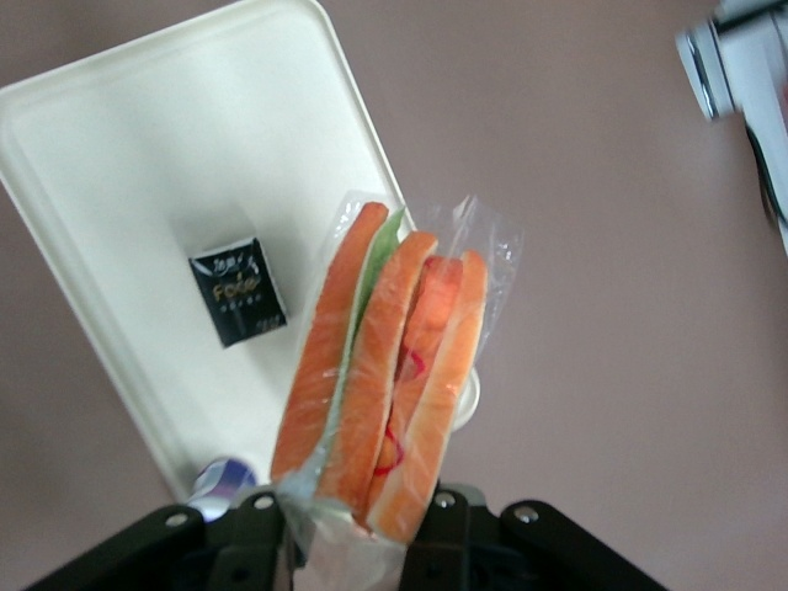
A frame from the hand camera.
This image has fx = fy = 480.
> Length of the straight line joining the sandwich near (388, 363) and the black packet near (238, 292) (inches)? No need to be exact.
10 in
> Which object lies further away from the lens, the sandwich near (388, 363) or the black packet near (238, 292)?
the black packet
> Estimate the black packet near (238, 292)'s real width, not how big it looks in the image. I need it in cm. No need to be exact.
5 cm
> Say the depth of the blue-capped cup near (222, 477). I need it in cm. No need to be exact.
37 cm
